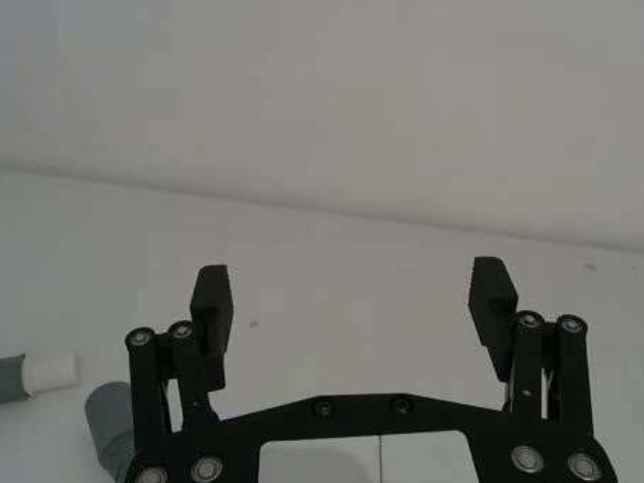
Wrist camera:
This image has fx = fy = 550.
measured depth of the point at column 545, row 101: 0.377 meters
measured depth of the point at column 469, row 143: 0.408 meters
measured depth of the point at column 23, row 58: 0.464 meters
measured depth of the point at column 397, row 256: 0.419 meters
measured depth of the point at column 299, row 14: 0.388 meters
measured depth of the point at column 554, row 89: 0.370 meters
